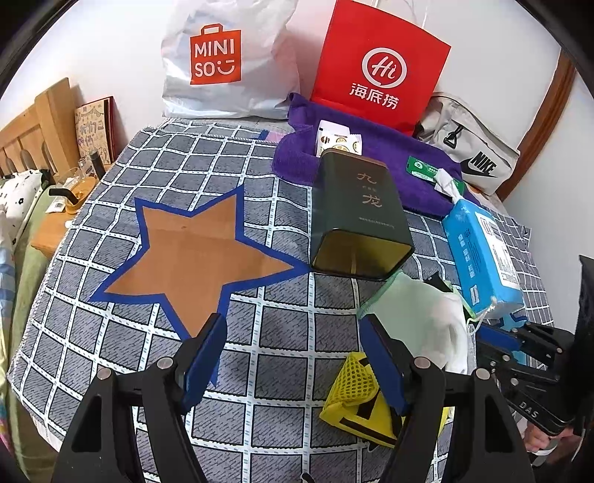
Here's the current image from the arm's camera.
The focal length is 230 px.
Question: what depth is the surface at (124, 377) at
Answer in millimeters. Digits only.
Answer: 61

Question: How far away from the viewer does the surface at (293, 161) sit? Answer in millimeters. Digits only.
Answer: 247

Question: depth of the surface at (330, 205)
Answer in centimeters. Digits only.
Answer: 17.3

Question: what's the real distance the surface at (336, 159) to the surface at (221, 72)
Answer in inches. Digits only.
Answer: 9.2

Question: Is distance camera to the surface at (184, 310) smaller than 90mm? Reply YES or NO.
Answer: NO

